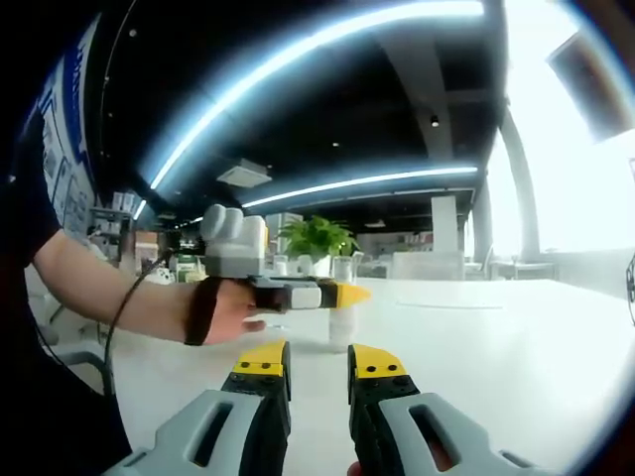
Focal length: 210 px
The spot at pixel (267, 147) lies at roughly 3.12 metres from the camera.
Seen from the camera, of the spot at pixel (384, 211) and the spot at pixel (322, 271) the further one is the spot at pixel (384, 211).
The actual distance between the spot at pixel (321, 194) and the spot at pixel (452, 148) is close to 3.07 metres.
